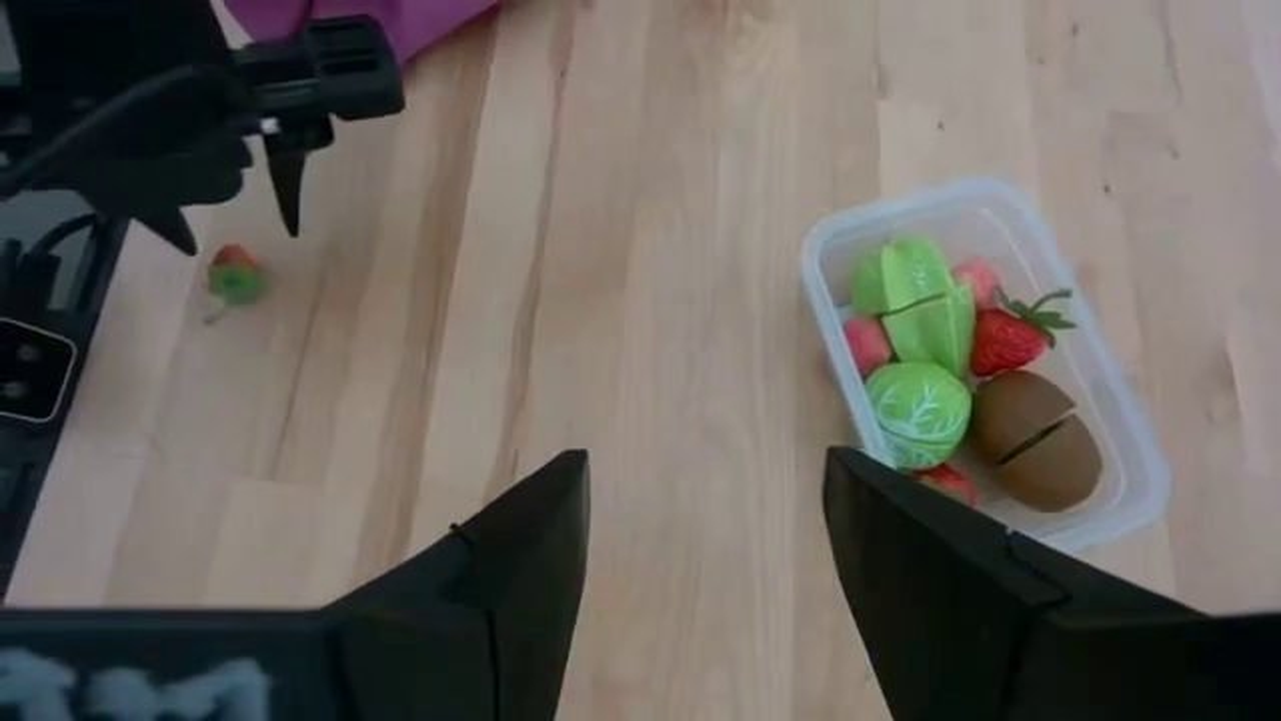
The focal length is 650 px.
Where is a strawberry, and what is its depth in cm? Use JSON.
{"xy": [865, 333], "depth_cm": 31.6}
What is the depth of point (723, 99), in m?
0.385
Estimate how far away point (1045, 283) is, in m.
0.306
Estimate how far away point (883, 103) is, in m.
0.387
